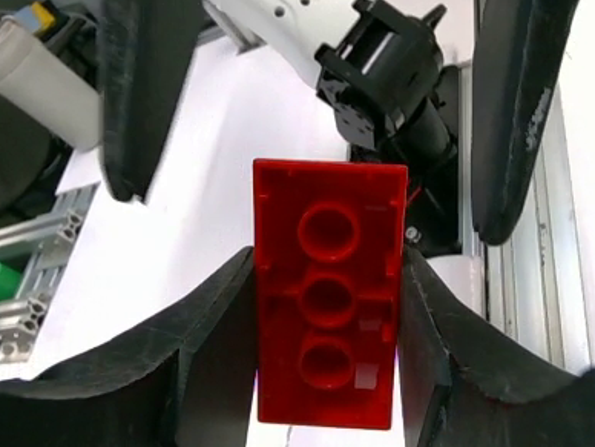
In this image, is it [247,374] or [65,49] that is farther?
[65,49]

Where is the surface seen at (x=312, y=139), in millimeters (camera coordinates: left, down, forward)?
(-16, -87, 615)

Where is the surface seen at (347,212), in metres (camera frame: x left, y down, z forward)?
(-0.010, -0.002, 0.122)

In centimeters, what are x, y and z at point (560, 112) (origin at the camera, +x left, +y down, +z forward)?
(-21.3, -8.9, 46.6)

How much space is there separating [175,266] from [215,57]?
329mm

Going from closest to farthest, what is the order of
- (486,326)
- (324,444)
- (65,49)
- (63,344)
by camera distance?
(486,326) < (324,444) < (63,344) < (65,49)

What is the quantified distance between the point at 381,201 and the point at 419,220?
1.189ft

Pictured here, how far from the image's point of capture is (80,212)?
0.789 metres

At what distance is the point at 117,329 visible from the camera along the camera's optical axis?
628 mm

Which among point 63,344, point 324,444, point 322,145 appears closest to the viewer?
point 324,444

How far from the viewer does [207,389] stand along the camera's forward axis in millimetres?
93

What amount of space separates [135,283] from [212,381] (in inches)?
22.80

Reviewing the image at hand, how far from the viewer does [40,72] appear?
2.562ft

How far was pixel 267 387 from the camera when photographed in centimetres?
14.0

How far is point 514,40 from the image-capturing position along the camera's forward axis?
100mm

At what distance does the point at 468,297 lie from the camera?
1.374 feet

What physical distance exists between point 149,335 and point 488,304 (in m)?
0.368

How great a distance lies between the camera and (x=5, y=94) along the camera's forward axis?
786mm

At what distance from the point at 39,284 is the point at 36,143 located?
1405 millimetres

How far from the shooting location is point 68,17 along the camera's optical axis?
2512 mm

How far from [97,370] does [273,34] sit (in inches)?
14.82

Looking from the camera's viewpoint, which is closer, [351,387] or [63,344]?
[351,387]

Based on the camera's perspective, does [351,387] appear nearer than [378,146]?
Yes
